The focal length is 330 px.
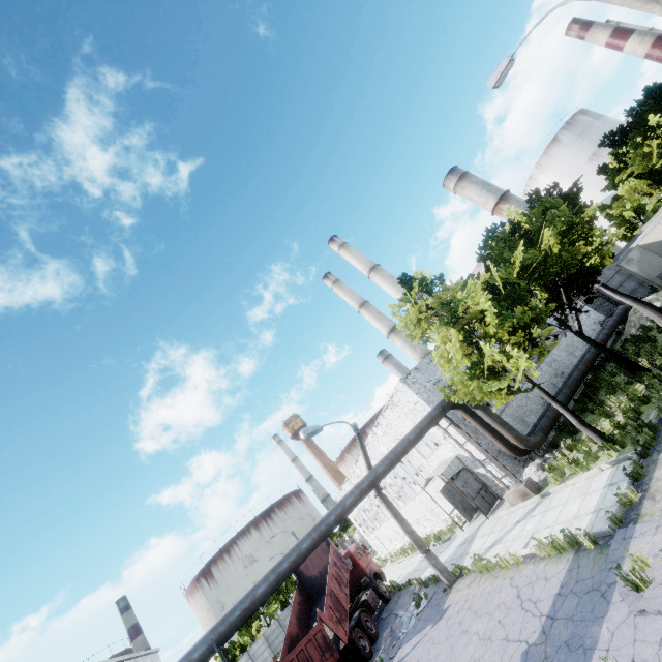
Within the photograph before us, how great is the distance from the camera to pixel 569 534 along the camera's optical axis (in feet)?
31.7

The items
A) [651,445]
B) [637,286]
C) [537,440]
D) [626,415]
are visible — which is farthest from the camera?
[637,286]

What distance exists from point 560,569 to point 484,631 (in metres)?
2.93

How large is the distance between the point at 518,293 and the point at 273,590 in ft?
46.4

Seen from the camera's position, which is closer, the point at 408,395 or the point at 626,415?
the point at 626,415

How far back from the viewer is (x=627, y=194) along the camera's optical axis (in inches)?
794

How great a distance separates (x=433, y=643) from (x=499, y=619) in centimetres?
366

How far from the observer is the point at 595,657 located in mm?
5926

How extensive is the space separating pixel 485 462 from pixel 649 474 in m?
9.26

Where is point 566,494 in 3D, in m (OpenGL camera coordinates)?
(8.36, -5.83, -11.77)

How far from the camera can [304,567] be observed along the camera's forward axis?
68.4 feet

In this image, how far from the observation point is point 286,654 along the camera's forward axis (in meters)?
15.7

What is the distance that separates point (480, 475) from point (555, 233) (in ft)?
42.1

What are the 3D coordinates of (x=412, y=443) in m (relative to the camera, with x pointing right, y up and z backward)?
(3.65, -5.05, -14.88)

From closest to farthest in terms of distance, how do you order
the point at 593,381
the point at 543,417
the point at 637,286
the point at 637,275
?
1. the point at 543,417
2. the point at 593,381
3. the point at 637,275
4. the point at 637,286

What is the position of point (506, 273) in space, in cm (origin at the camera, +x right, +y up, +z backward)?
(769, 252, -1452)

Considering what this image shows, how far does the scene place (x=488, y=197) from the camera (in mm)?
75062

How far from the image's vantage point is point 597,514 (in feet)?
30.3

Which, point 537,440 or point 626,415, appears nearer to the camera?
point 626,415

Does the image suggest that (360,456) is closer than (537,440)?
No

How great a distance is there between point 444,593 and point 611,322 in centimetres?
2052

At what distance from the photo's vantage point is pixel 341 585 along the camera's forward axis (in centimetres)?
1778

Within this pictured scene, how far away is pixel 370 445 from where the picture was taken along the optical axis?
85.8 ft
